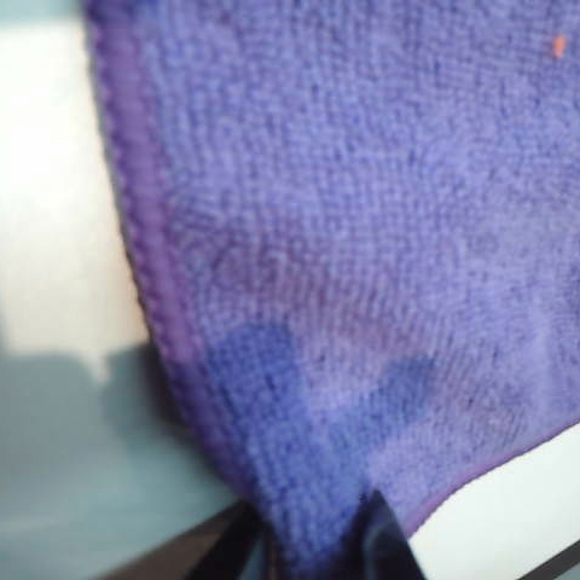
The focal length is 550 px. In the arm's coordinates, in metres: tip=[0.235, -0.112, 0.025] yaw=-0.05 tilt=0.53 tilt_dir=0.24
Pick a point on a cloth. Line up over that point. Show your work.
Cloth: at (433, 228)
Where the gripper would land: (315, 511)
Offset right in the image ≈ 0.023 m
Offset up in the image ≈ 0.047 m
Image right, in the arm's axes = (cos(yaw), sin(yaw)) = (cos(-0.05), sin(-0.05)) = (0.999, -0.050)
Image up, in the arm's axes = (-sin(yaw), cos(yaw)) = (0.050, 0.999)
Move = offset right × image right + offset up × image up = 0.023 × (0.999, -0.050) + 0.047 × (0.050, 0.999) = (0.025, 0.046) m
New position = tip + move = (0.235, -0.112) + (0.025, 0.046) = (0.260, -0.066) m
Length of the move = √(0.025² + 0.046²) = 0.052 m
Lined up to begin with (within 0.02 m)? 0.052 ≥ 0.02, so no
